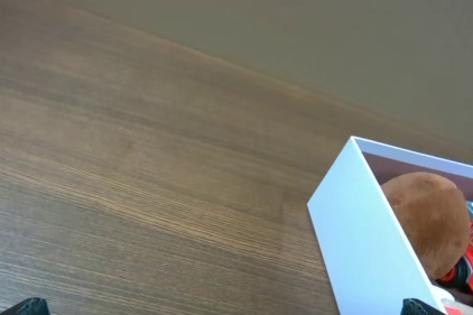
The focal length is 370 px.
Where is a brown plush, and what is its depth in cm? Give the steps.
Pixel: (425, 198)
Opposite edges: (412, 173), (458, 259)
Size in pixels = √((458 − 412)² + (259 − 173)²) = 98 px
Real size ≈ 8.2 cm
Depth = focal length × real size / size in pixels = 370 × 8.2 / 98 = 31.0 cm
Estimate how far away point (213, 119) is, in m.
0.447
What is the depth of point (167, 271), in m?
0.273
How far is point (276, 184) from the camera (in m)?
0.390
